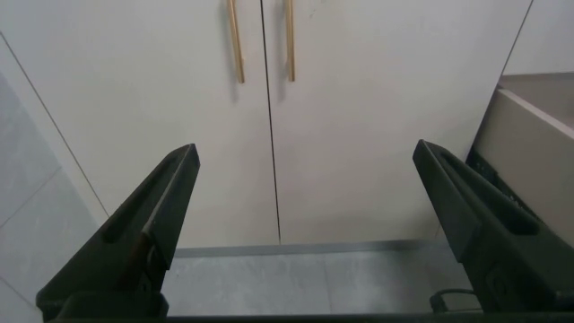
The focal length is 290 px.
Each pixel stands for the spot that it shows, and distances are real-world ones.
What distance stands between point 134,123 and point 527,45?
0.661 meters

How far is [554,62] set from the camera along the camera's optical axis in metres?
0.480

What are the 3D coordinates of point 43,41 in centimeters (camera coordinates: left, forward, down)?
(36.1, 43.6, -18.3)

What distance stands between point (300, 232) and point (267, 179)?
0.190 metres

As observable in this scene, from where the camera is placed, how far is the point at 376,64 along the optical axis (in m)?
0.472

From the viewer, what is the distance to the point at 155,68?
18.31 inches

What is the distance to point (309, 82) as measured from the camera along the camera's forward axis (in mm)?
487

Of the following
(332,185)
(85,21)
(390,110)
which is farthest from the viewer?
(332,185)

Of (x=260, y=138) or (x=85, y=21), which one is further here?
(x=260, y=138)

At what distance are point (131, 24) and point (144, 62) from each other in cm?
5.5

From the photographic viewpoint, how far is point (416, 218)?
0.704 m

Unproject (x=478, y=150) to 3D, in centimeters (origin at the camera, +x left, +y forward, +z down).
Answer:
(-38.2, 58.6, -3.0)

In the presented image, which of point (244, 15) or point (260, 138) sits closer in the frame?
point (244, 15)

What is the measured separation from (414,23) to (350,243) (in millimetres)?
582

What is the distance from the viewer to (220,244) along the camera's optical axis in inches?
29.43

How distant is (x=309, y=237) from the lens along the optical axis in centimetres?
73.9

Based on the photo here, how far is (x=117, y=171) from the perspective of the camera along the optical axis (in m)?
0.592

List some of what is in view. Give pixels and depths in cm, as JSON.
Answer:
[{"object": "cabinet doors", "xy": [360, 107], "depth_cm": 51.8}]
